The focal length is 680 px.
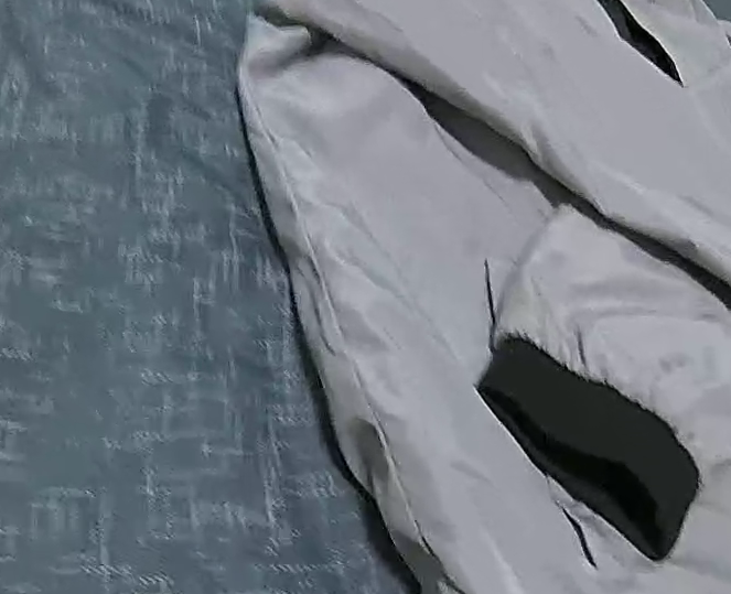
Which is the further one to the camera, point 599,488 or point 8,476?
point 599,488

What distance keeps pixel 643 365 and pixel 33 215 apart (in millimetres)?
240

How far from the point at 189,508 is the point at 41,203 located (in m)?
0.131

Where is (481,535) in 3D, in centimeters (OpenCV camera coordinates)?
(3.1, 6.4, 17.2)

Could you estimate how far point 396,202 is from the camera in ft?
0.891

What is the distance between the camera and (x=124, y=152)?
0.837 feet

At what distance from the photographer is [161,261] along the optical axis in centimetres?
23.2

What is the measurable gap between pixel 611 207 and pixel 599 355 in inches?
3.40

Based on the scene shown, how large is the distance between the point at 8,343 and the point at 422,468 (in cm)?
13.9

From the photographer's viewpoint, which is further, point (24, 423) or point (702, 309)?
point (702, 309)

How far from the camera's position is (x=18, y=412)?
185 mm

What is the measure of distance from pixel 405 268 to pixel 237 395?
0.082m

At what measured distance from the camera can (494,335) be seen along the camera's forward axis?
246mm

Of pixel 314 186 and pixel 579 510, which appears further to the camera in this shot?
pixel 314 186

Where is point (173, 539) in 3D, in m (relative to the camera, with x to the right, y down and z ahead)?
(-0.056, 0.066, 0.175)

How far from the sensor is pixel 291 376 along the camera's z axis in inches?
8.59

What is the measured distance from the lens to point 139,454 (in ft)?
0.616

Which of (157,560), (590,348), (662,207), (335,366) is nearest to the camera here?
(157,560)

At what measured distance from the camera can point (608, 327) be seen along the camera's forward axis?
0.852 feet

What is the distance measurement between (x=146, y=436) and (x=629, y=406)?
0.553ft

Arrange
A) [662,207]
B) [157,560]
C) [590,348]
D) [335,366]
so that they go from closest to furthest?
[157,560] < [335,366] < [590,348] < [662,207]

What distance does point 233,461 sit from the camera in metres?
0.195

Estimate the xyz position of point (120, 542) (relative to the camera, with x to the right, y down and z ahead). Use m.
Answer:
(-0.070, 0.065, 0.170)
